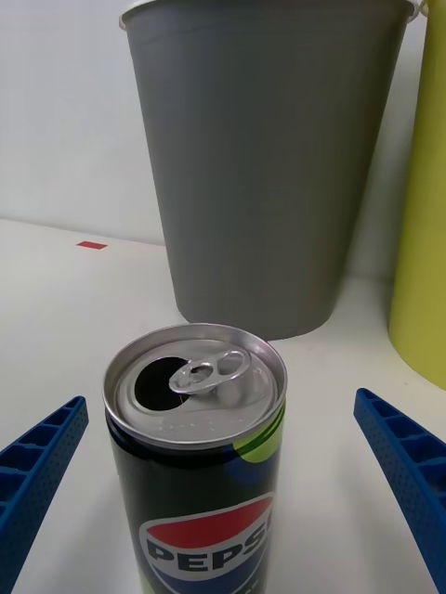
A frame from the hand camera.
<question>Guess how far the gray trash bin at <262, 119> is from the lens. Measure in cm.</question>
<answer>21.6</answer>
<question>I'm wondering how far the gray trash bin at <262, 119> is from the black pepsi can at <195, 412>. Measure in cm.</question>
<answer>18.7</answer>
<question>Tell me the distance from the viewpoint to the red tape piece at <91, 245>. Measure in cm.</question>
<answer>52.1</answer>
